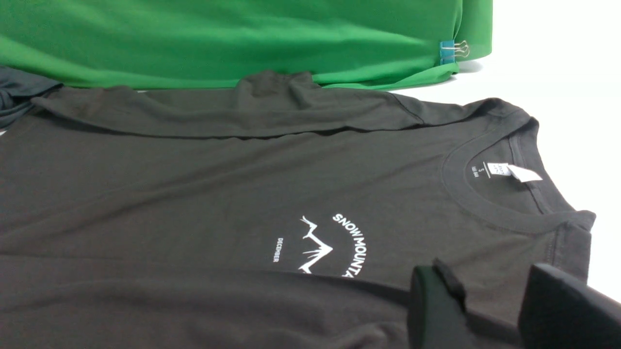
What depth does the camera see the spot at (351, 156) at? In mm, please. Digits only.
483
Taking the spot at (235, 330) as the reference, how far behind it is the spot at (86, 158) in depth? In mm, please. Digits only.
215
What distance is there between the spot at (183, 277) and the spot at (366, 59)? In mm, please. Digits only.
428
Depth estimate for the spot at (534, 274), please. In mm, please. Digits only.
104
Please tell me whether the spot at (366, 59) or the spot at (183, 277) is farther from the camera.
spot at (366, 59)
